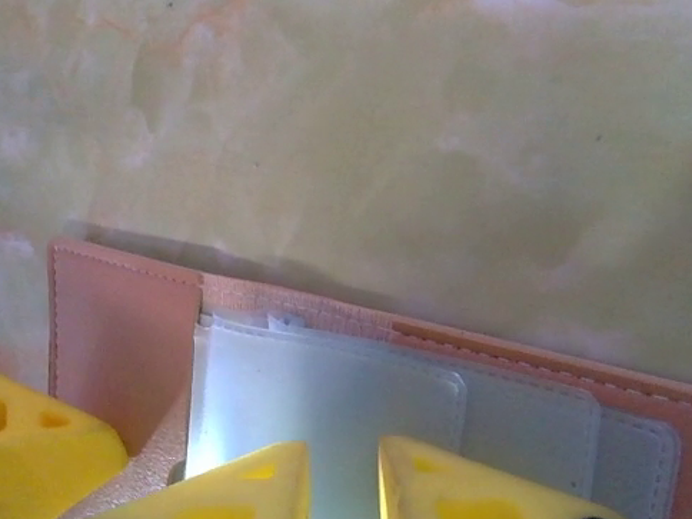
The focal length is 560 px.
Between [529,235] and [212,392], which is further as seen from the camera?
[212,392]

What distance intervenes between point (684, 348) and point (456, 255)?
0.035 meters

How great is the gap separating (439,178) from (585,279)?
0.091 feet

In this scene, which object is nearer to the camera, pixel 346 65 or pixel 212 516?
pixel 212 516

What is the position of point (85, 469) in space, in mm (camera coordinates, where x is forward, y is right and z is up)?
(126, -59, -48)

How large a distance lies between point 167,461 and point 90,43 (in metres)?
0.106

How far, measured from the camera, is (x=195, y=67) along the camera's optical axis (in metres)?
0.120

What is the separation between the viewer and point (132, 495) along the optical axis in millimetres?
143

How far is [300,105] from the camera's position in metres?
0.106

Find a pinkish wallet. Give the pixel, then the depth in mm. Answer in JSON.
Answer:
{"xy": [107, 332], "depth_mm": 143}

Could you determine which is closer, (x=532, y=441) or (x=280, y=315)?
(x=532, y=441)

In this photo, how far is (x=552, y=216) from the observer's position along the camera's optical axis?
84 millimetres

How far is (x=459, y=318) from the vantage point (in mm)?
94

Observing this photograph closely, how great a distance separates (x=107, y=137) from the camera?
138 mm

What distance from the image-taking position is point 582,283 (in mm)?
83

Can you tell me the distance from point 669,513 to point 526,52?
0.069m

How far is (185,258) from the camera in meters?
0.127

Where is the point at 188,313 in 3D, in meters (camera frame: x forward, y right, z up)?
(0.126, -0.036, -0.012)
